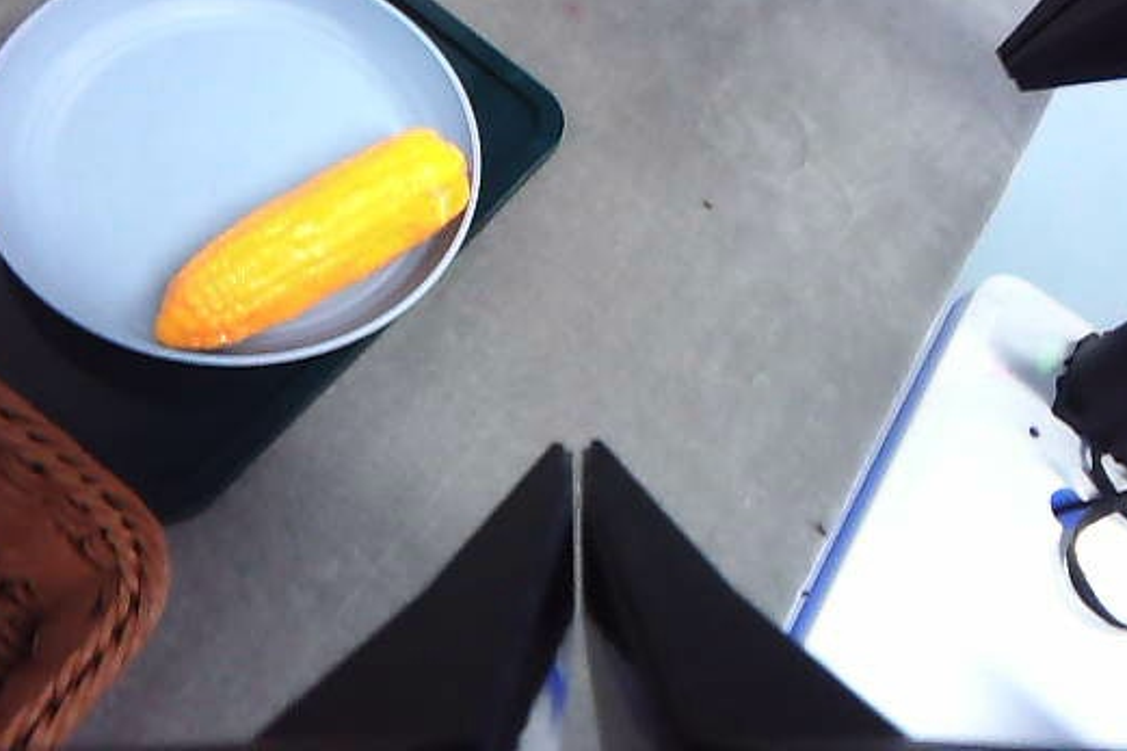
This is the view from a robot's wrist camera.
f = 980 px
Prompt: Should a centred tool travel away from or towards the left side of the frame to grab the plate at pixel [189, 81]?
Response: towards

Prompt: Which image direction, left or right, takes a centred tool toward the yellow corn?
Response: left

